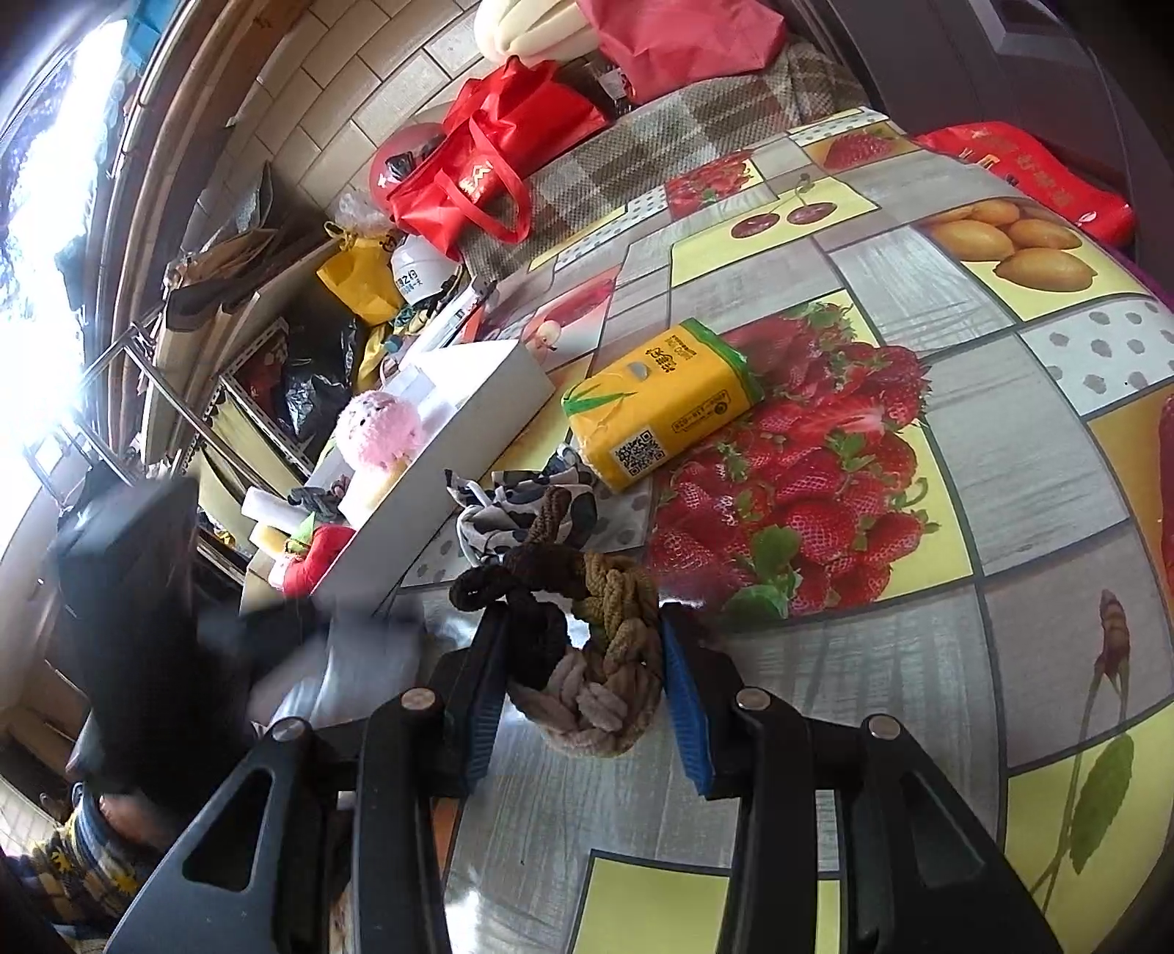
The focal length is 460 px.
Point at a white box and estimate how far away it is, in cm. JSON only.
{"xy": [495, 385], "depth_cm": 26.2}
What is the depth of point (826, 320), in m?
0.170
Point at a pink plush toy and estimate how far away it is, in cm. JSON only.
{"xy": [381, 428], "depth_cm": 28.7}
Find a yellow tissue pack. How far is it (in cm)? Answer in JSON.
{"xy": [682, 385], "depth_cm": 16.1}
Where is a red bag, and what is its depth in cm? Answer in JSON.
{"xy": [511, 120], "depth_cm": 49.8}
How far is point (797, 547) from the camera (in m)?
0.122
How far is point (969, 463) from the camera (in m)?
0.096
